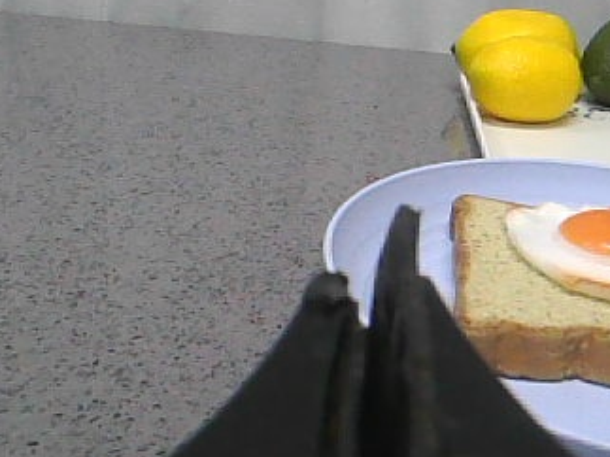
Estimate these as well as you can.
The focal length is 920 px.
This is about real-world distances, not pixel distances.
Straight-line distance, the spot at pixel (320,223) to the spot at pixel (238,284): 72 millimetres.
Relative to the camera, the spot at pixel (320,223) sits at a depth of 430 millimetres.
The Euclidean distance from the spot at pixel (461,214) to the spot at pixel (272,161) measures 148 millimetres.
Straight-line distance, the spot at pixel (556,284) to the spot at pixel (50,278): 189 millimetres.
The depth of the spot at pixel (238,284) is 370 millimetres.
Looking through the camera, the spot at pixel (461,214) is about 383 millimetres away.
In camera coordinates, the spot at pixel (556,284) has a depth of 325 millimetres.
